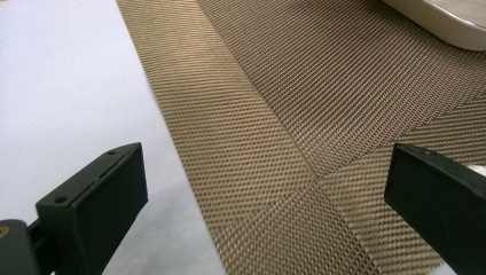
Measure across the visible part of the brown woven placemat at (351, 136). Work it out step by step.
Actual size ≈ 15.6 cm
Opposite edges: (173, 136), (478, 136)
Size in pixels = 478 - 173 = 305 px
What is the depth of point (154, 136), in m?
0.125
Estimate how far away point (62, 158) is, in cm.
12.0
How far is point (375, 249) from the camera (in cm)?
9.9
